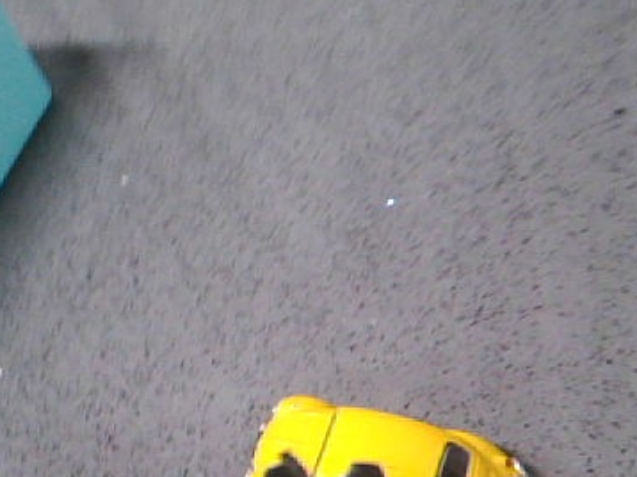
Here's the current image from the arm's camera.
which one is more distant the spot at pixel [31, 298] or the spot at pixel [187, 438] The spot at pixel [31, 298]
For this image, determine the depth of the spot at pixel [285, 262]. 42.5cm
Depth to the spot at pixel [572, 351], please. 35.2cm
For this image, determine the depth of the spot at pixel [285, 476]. 10.4cm
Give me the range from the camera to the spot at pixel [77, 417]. 40.4cm
